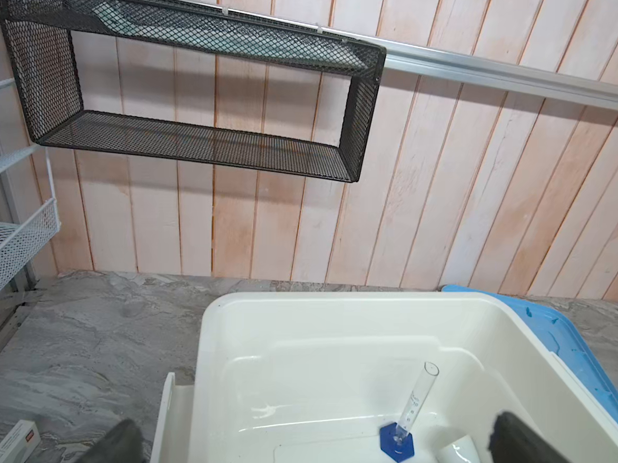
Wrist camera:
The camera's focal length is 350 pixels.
(1) How far ahead, along the approach direction, is the small white box at [11, 452] from the gripper fingers?
A: 25.4 cm B: 15.2 cm C: 42.4 cm D: 9.1 cm
Solution: B
(2) Test item: indicate whether the small white box at [11, 452] is located left or right of the gripper.
A: right B: left
Solution: B
(3) In the end effector frame, what up/down move lines me up with the small white box at [11, 452]?
A: 23.2 cm up B: 23.2 cm down
Solution: B
